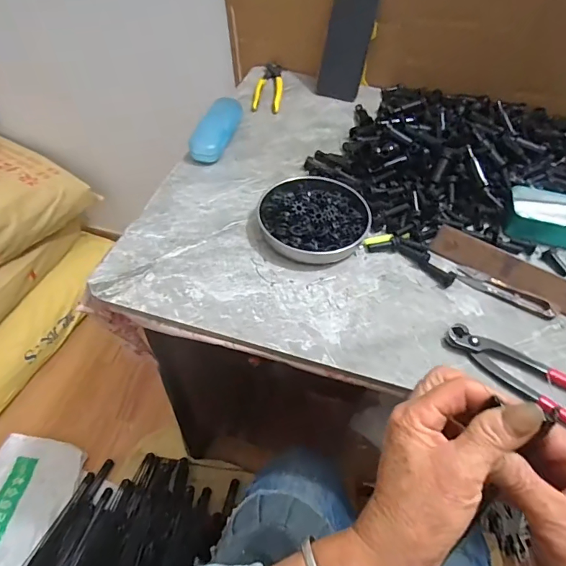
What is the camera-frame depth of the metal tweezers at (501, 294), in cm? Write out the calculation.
Edges: (457, 271), (557, 315)
Real size parallel to the image plane ≈ 12.6 cm
Size in the image = √((557 - 457)² + (315 - 271)²) = 109 px
Focal length ≈ 420 px
Depth = focal length · real size / size in the image = 420 · 12.6 / 109 = 48.6 cm
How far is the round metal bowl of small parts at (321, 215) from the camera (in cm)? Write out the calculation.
Edges: (257, 219), (371, 219)
Real size parallel to the image plane ≈ 14.5 cm
Size in the image = 371 - 257 = 114 px
Depth = focal length · real size / size in the image = 420 · 14.5 / 114 = 53.4 cm
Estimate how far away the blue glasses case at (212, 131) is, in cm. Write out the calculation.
Edges: (234, 98), (197, 162)
Real size parallel to the image plane ≈ 11.6 cm
Size in the image = √((234 - 197)² + (162 - 98)²) = 74 px
Depth = focal length · real size / size in the image = 420 · 11.6 / 74 = 65.8 cm
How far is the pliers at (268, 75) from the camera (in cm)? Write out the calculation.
Edges: (280, 66), (272, 112)
Real size parallel to the image plane ≈ 8.5 cm
Size in the image = √((280 - 272)² + (112 - 66)²) = 47 px
Depth = focal length · real size / size in the image = 420 · 8.5 / 47 = 76.0 cm
